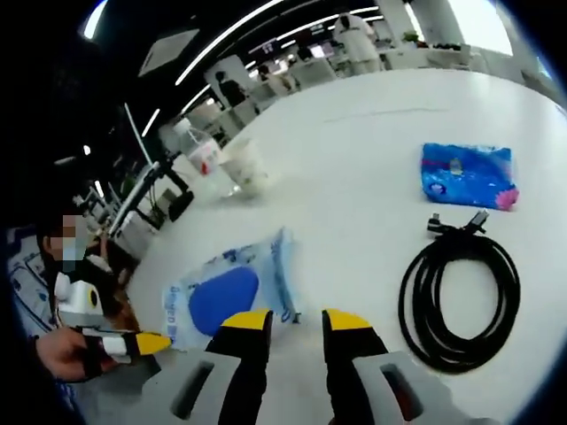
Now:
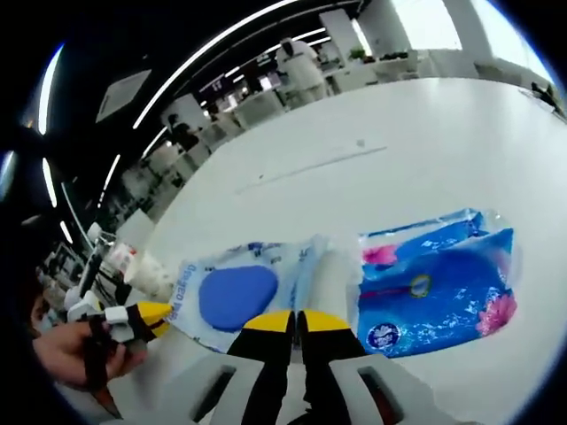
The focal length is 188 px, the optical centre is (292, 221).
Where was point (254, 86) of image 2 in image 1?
[305, 53]
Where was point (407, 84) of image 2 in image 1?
[459, 73]
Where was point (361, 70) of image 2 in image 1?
[414, 53]
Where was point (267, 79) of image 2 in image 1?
[320, 47]
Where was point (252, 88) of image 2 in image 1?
[303, 55]
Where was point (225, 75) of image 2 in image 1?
[277, 39]
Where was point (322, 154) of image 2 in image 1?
[397, 105]
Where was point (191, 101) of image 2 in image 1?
[238, 62]
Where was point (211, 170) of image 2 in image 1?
[279, 113]
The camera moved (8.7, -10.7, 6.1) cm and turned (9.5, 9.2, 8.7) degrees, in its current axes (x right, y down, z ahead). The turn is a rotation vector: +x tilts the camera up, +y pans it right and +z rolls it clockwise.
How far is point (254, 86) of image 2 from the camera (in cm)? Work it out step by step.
Match in image 1: (305, 53)
Lens distortion: too large to triangulate
Depth ≈ 242.0 cm
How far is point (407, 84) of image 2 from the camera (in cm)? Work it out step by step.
Match in image 1: (459, 73)
Lens distortion: too large to triangulate
Depth ≈ 47.1 cm
